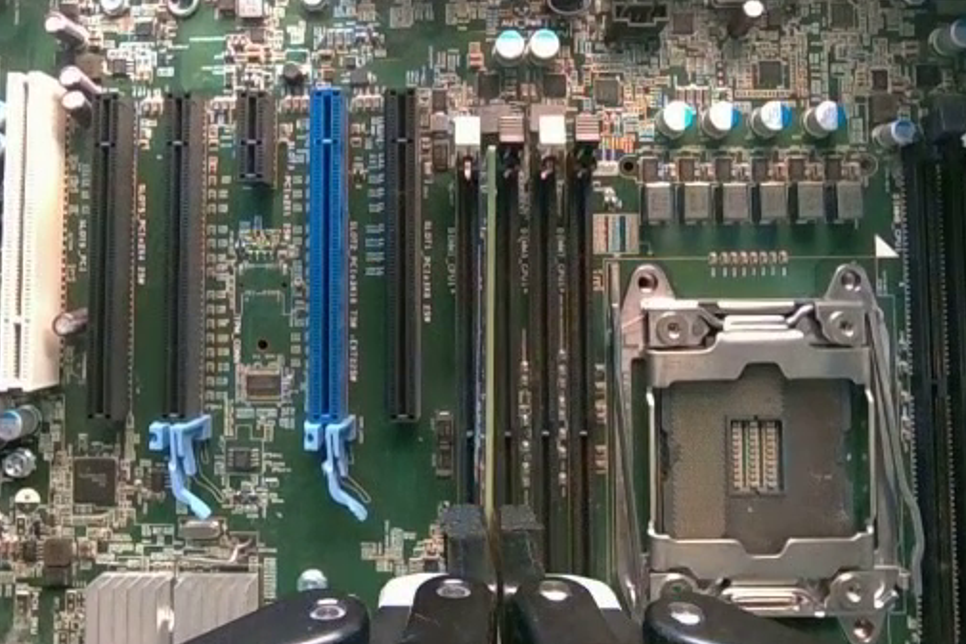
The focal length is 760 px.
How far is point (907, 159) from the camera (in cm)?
20.9
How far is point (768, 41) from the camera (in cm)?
21.3
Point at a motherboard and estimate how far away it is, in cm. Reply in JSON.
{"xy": [354, 247], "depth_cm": 21.2}
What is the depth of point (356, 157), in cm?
21.4
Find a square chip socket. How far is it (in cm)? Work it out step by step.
Location: (775, 459)
Endpoints: (649, 455), (903, 455)
Apparent size = 903 - 649 = 254 px
Physical size: about 6.8 cm
Depth = focal length * physical size / apparent size = 760 * 6.8 / 254 = 20.3 cm
